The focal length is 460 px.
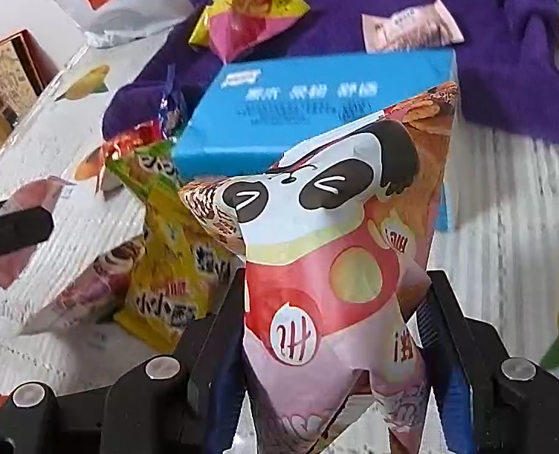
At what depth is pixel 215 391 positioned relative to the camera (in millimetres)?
77

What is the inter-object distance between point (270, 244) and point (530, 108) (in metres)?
0.225

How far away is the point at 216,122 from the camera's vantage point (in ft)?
0.844

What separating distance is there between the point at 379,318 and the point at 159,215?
0.168 meters

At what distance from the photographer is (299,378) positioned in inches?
3.28

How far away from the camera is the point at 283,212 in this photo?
8.2cm

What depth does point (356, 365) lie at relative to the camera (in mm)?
79

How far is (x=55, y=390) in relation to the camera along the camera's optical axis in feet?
0.829

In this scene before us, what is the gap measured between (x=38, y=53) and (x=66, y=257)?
0.716 m

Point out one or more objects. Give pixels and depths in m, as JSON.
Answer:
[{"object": "blue tissue pack", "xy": [325, 105], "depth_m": 0.231}, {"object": "triangular panda-printed snack bag", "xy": [332, 254], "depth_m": 0.078}]

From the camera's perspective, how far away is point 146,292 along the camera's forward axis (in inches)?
9.22

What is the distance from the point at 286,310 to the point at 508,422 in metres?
0.044

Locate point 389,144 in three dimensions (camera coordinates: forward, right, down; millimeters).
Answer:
(85, 21, -16)

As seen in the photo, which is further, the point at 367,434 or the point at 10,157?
the point at 10,157

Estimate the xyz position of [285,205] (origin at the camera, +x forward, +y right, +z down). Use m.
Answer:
(0.083, 0.001, -0.004)

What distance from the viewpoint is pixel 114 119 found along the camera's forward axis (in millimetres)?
385

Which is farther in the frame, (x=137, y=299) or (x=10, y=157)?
(x=10, y=157)

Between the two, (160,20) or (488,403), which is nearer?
(488,403)
